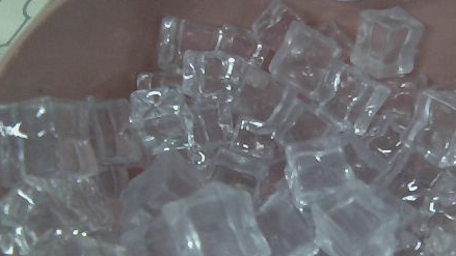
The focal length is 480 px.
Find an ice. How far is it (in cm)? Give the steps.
Location: (390, 34)
Edge pixels: (378, 76), (396, 6)
Size in the image = √((396 - 378)² + (76 - 6)²) = 72 px
Real size ≈ 3.1 cm
Depth = focal length × real size / size in the image = 480 × 3.1 / 72 = 20.7 cm
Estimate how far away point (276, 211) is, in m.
0.161
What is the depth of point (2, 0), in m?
0.303
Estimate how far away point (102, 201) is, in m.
0.148
